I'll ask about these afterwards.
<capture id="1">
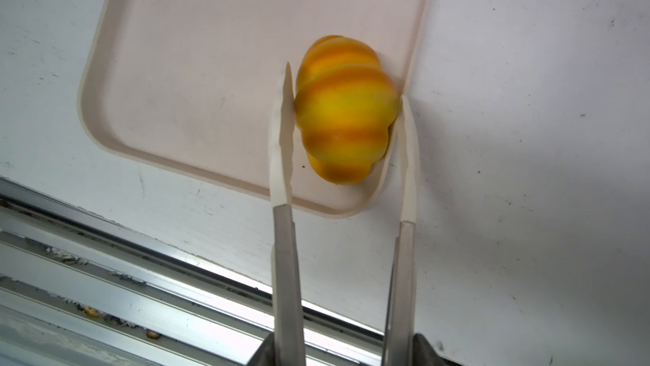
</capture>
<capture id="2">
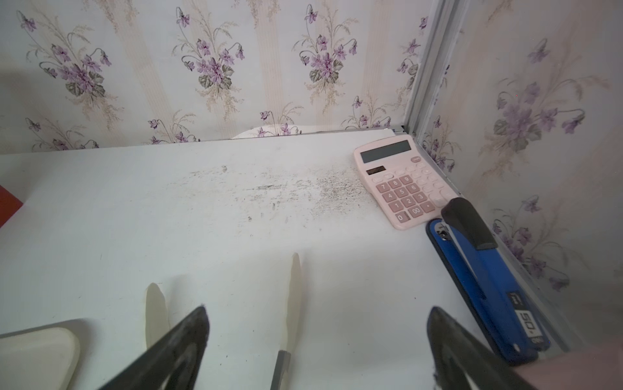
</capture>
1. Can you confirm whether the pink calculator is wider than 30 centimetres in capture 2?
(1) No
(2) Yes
1
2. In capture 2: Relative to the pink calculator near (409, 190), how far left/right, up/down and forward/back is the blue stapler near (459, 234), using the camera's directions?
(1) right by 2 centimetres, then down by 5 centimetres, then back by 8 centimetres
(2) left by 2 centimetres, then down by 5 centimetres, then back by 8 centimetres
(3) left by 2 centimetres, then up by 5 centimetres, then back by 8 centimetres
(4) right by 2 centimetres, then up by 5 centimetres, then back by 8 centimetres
1
